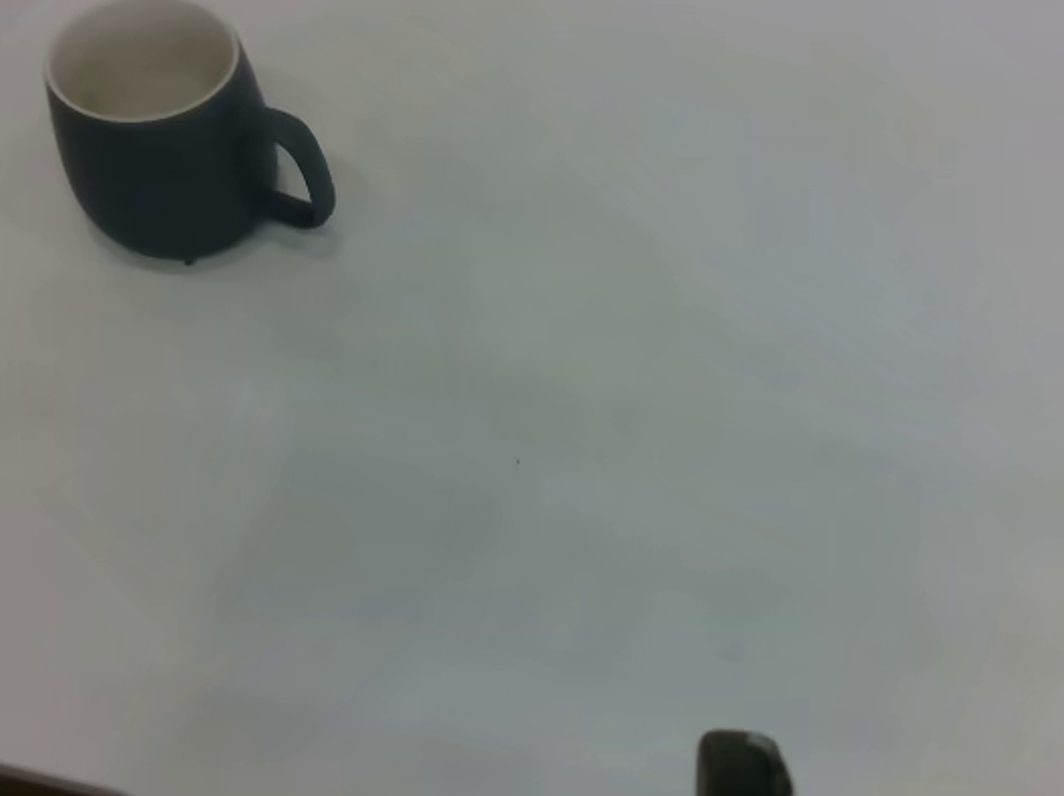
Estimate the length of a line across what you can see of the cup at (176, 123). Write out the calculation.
Actual size ≈ 9.1 cm
Edge pixels: (60, 155), (262, 100)
Size in pixels = √((262 − 60)² + (155 − 100)²) = 209 px
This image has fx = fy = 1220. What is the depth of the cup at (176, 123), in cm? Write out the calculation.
Depth = focal length × actual size ÷ size in pixels = 1220 × 9.1 ÷ 209 = 53.1 cm
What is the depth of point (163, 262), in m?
0.580
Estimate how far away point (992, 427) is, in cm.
54.4
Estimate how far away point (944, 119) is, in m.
0.637
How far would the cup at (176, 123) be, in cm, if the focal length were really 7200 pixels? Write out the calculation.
Depth = focal length × actual size ÷ size in pixels = 7200 × 9.1 ÷ 209 = 313.5 cm
